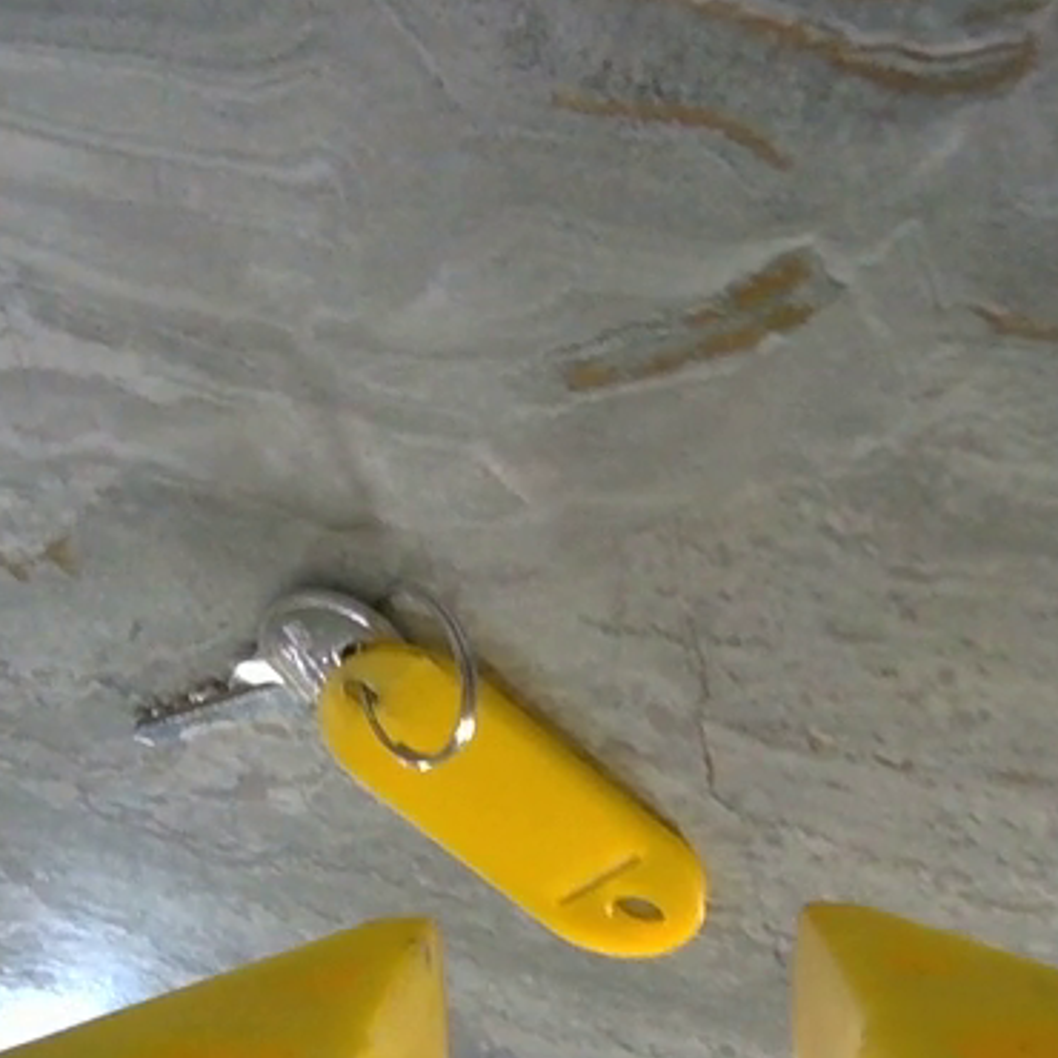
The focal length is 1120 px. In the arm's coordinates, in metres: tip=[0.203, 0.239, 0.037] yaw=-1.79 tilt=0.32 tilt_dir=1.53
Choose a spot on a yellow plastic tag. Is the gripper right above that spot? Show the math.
Yellow plastic tag: pixel (513, 802)
Where the gripper would land: (691, 777)
Error right in the image: about -0.018 m
Error up in the image: about -0.005 m
Image right, in the arm's axes = (cos(yaw), sin(yaw)) = (cos(-1.79), sin(-1.79)) = (-0.217, -0.976)
Image up, in the arm's axes = (-sin(yaw), cos(yaw)) = (0.976, -0.217)
Move = error right * image right + error up * image up = -0.018 * (-0.217, -0.976) + (-0.005) * (0.976, -0.217) = (-0.001, 0.019) m
Target = tip + move = (0.203, 0.239) + (-0.001, 0.019) = (0.202, 0.258) m
Distance to move = sqrt((-0.001)^2 + 0.019^2) = 0.019 m
Lined up (within 0.02 m)? 0.019 < 0.02, so yes
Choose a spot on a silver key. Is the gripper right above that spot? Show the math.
Silver key: pixel (227, 687)
Where the gripper would land: (691, 777)
Error right in the image: about -0.053 m
Error up in the image: about 0.002 m
Image right, in the arm's axes = (cos(yaw), sin(yaw)) = (cos(-1.79), sin(-1.79)) = (-0.217, -0.976)
Image up, in the arm's axes = (-sin(yaw), cos(yaw)) = (0.976, -0.217)
Move = error right * image right + error up * image up = -0.053 * (-0.217, -0.976) + 0.002 * (0.976, -0.217) = (0.013, 0.051) m
Target = tip + move = (0.203, 0.239) + (0.013, 0.051) = (0.216, 0.290) m
Distance to move = sqrt(0.013^2 + 0.051^2) = 0.053 m
Lined up (within 0.02 m)? 0.053 >= 0.02, so no
